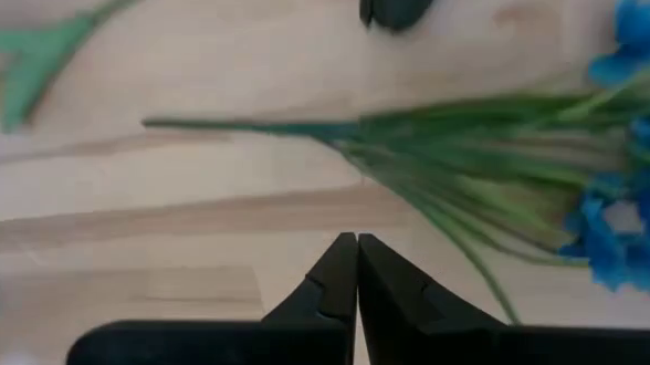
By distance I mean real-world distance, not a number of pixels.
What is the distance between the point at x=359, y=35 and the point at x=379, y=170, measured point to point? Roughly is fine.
Roughly 7 cm
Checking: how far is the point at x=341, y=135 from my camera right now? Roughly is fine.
Roughly 19 cm
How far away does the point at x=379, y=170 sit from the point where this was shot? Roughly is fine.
Roughly 19 cm
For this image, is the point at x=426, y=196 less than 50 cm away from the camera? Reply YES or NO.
YES
